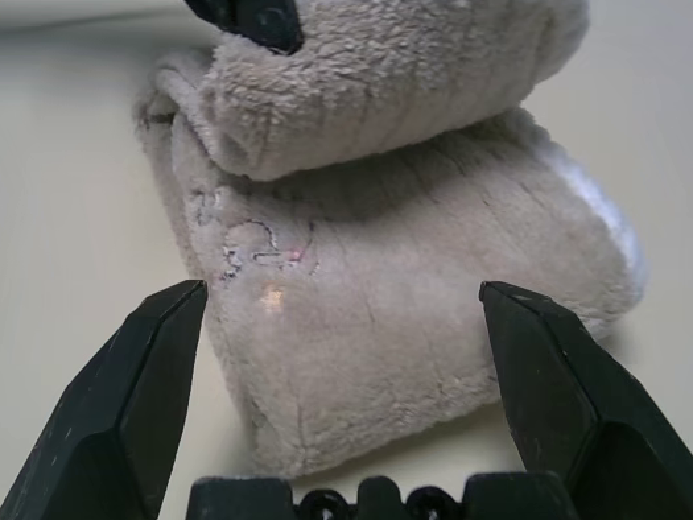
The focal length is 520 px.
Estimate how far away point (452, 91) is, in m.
0.155
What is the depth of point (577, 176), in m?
0.168
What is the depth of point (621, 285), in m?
0.151
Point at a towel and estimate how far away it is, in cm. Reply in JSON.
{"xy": [354, 178], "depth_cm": 18.0}
